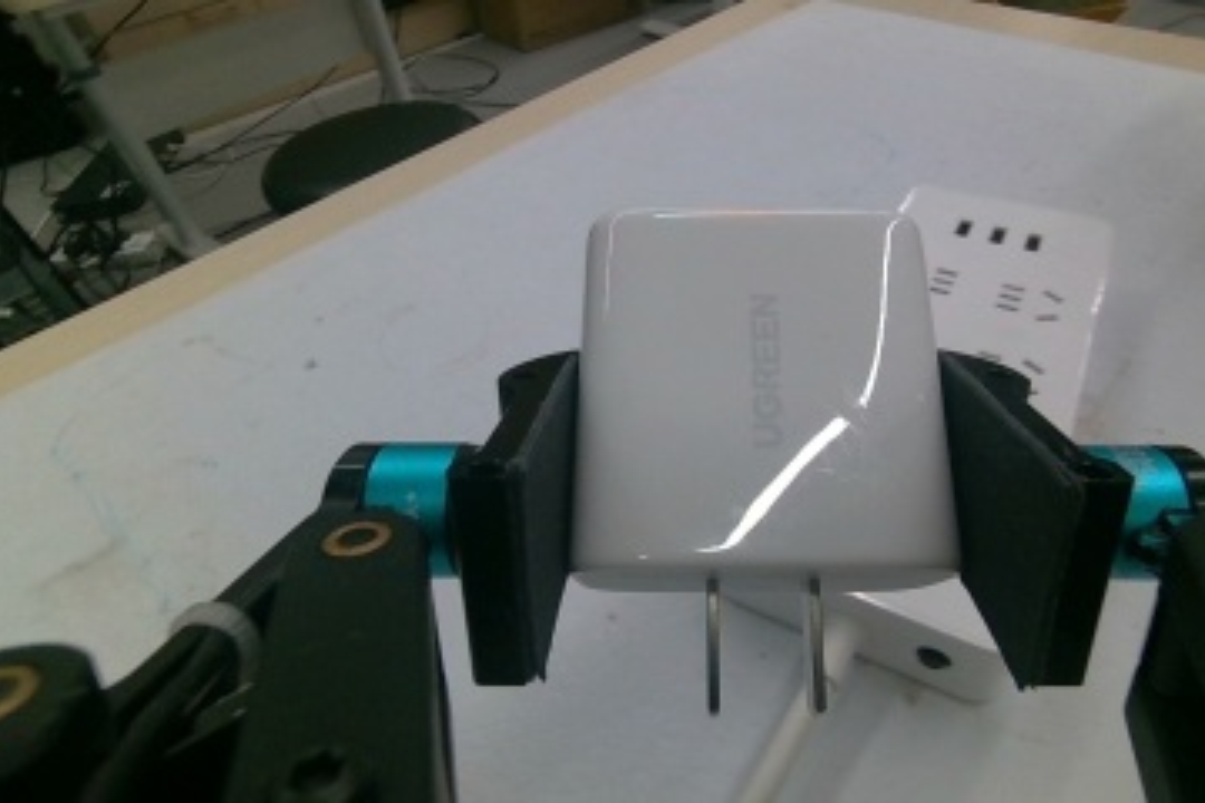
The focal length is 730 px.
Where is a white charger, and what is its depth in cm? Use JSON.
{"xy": [764, 463], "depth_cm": 9.2}
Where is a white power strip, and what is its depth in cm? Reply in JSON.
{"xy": [1015, 259], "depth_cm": 29.1}
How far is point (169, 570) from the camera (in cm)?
24.6
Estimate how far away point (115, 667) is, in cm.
22.1
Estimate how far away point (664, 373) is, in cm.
9.6
